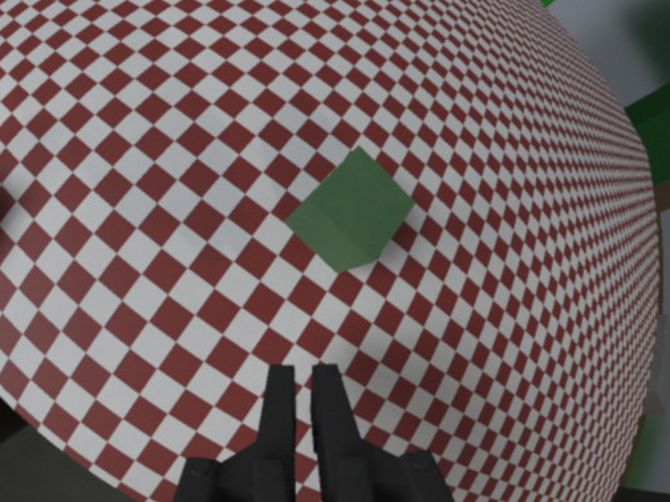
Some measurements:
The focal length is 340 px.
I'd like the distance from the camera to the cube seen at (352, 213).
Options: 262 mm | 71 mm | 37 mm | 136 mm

136 mm

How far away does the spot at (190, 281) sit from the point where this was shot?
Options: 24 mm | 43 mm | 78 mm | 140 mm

140 mm

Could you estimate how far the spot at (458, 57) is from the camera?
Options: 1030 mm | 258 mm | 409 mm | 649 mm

258 mm

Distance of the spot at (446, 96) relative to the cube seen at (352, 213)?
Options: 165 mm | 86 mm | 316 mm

165 mm

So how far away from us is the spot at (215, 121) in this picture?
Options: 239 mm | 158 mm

158 mm

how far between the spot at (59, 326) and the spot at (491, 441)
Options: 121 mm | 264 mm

264 mm

